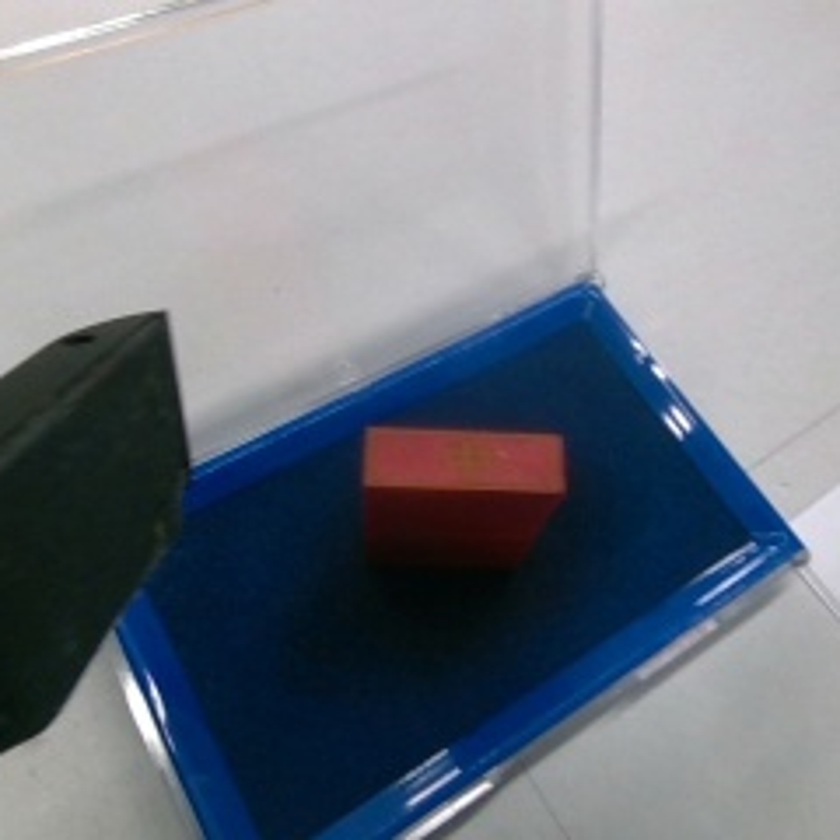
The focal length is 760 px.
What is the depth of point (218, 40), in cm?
23.9
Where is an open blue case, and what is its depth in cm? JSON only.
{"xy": [610, 614], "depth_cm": 15.7}
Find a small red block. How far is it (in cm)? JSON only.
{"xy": [463, 495], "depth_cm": 12.5}
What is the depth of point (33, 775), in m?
0.144
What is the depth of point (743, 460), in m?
0.193
